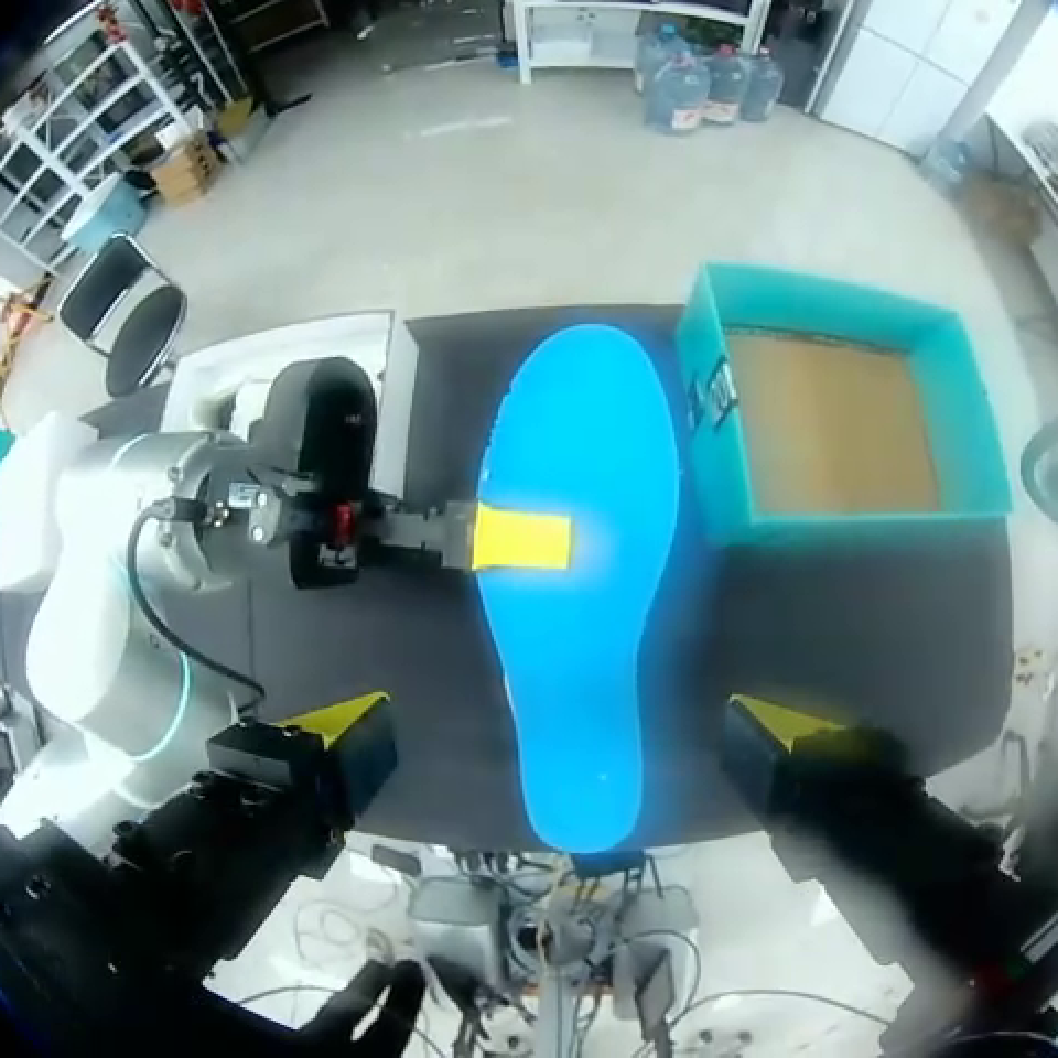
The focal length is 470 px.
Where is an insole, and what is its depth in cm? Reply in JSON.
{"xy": [583, 450], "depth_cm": 19.7}
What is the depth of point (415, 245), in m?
1.453
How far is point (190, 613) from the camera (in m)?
0.528
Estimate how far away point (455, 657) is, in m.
0.519
